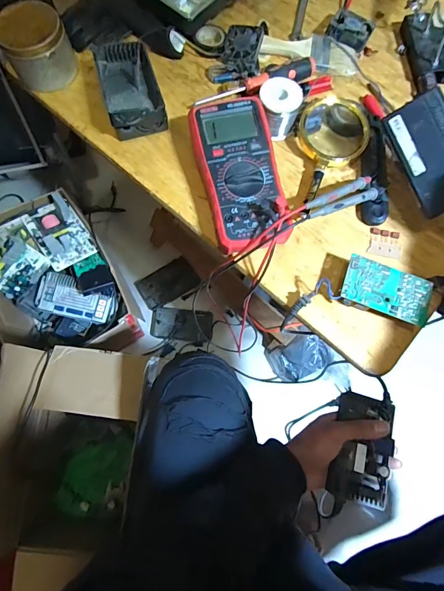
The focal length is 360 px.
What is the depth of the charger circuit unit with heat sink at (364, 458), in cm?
46.1
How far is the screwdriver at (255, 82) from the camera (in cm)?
48.0
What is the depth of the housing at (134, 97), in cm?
46.8
